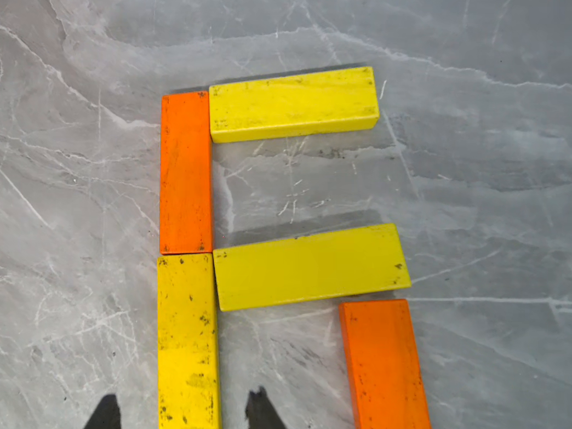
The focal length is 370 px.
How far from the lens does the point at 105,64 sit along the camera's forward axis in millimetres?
227

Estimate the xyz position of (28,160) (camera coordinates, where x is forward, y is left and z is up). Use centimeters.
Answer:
(20.7, 16.7, 3.3)

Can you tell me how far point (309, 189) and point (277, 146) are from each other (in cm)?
3.0

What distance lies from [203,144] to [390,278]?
0.113m

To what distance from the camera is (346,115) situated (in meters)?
0.212

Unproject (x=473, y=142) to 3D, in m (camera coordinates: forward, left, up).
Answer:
(0.229, -0.094, 0.036)

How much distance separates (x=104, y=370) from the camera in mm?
185

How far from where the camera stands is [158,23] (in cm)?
23.6

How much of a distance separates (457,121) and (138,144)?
0.181 metres

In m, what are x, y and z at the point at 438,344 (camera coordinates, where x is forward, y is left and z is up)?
(0.204, -0.068, -0.057)

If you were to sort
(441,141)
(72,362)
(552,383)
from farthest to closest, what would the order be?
1. (441,141)
2. (552,383)
3. (72,362)

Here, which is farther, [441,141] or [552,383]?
[441,141]

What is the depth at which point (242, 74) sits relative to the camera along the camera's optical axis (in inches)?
9.09

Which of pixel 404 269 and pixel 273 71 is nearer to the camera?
pixel 404 269

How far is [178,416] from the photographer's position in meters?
0.171

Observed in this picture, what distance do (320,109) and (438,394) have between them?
14.1 cm

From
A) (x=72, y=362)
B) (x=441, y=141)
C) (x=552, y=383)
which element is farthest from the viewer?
(x=441, y=141)

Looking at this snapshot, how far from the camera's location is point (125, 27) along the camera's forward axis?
234 millimetres

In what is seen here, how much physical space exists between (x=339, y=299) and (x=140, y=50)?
0.626 ft

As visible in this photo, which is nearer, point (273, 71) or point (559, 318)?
point (559, 318)

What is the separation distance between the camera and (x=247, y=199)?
213 millimetres

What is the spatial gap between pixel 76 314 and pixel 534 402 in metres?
0.224

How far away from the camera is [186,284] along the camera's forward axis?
0.185 m
